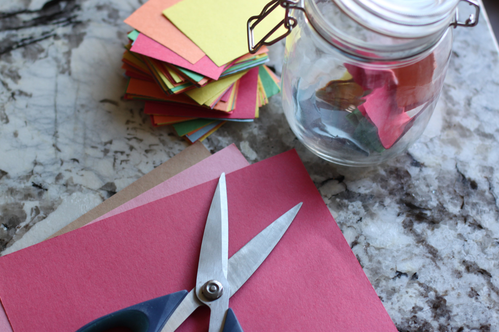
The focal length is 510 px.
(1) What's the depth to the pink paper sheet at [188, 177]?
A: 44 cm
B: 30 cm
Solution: B
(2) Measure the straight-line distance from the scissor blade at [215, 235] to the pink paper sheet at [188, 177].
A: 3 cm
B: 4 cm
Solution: B
